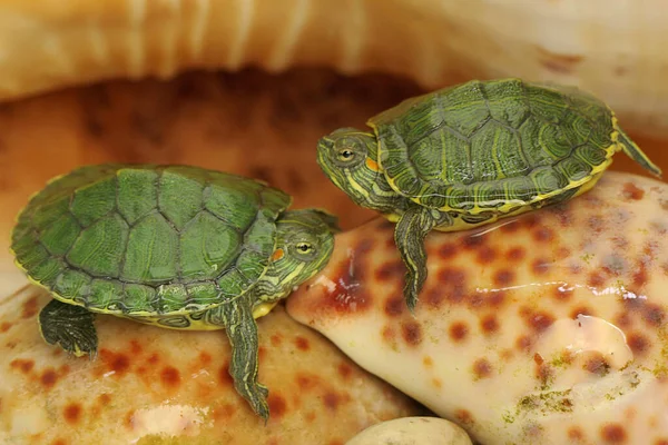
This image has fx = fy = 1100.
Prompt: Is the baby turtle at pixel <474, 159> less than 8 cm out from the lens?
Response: No.

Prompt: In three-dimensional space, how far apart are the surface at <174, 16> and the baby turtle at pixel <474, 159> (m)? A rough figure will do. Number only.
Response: 0.06

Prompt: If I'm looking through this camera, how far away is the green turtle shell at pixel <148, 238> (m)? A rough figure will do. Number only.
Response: 0.16

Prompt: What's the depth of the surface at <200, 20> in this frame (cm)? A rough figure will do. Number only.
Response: 19

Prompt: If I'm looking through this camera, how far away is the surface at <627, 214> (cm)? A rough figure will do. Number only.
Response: 16

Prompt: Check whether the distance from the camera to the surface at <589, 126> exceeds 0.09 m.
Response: Yes.

